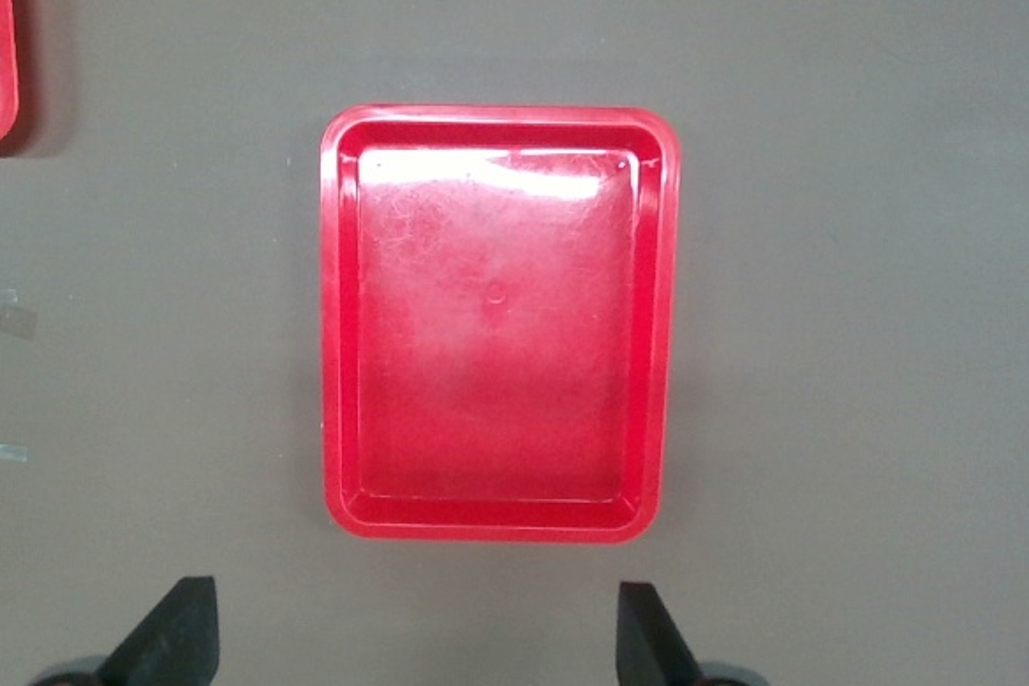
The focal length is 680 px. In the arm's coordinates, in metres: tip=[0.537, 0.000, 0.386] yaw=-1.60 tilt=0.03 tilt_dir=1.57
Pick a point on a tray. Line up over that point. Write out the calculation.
Tray: at (497, 240)
Spot straight below the gripper: (464, 368)
Error right in the image ~ 0.028 m
Error up in the image ~ 0.101 m
Image right, in the arm's axes = (cos(yaw), sin(yaw)) = (cos(-1.60), sin(-1.60)) = (-0.029, -1.000)
Image up, in the arm's axes = (-sin(yaw), cos(yaw)) = (1.000, -0.029)
Move = error right * image right + error up * image up = 0.028 * (-0.029, -1.000) + 0.101 * (1.000, -0.029) = (0.100, -0.031) m
Goal = tip + move = (0.537, 0.000) + (0.100, -0.031) = (0.637, -0.031) m
Length of the move = sqrt(0.100**2 + (-0.031)**2) = 0.105 m
Lined up to begin with (within 0.02 m)? 0.105 >= 0.02, so no
